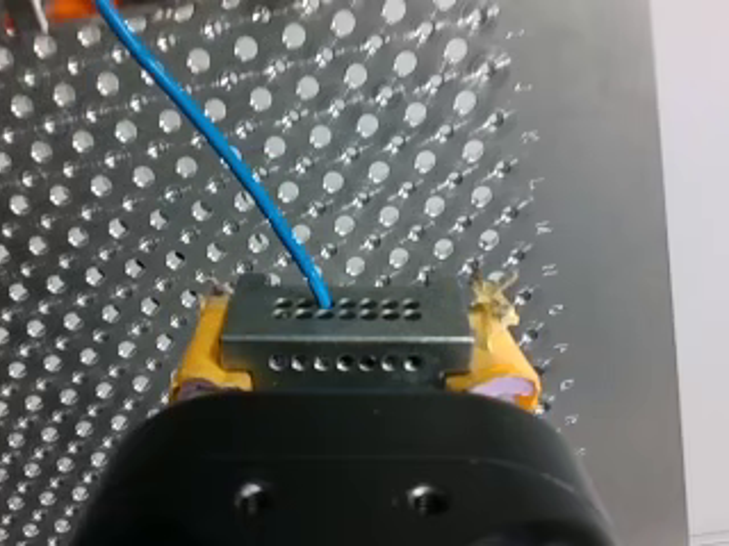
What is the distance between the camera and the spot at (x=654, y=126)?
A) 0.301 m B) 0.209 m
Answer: A
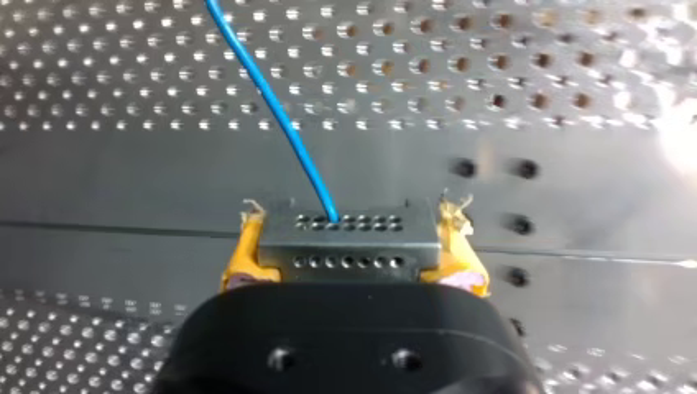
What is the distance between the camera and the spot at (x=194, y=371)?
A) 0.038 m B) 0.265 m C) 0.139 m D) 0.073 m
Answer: D
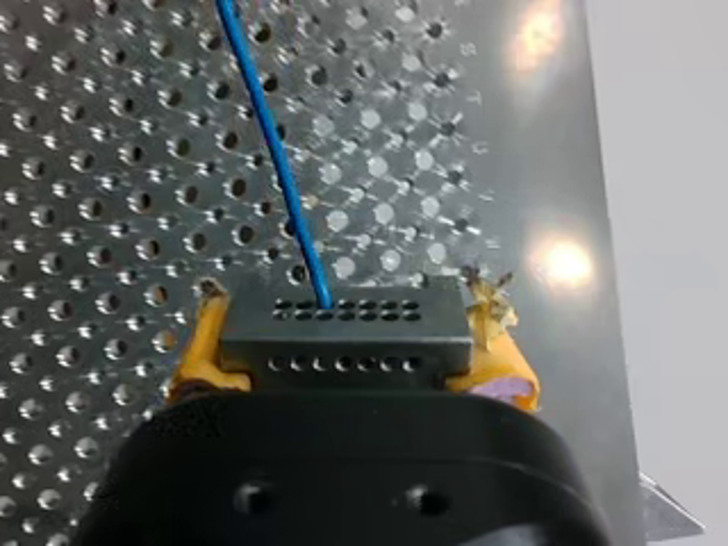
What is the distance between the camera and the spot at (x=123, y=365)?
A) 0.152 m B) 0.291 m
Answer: B
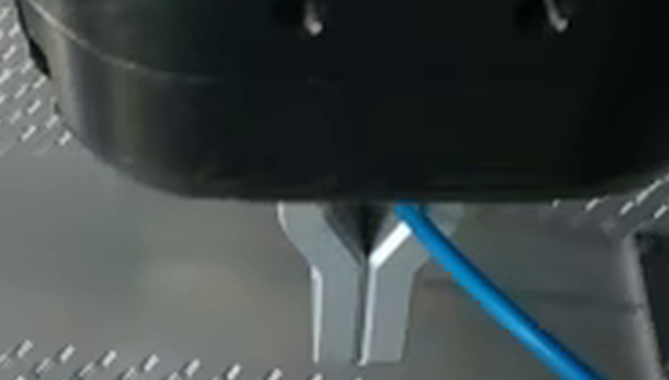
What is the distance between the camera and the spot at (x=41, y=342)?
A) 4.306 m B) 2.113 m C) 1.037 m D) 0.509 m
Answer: D
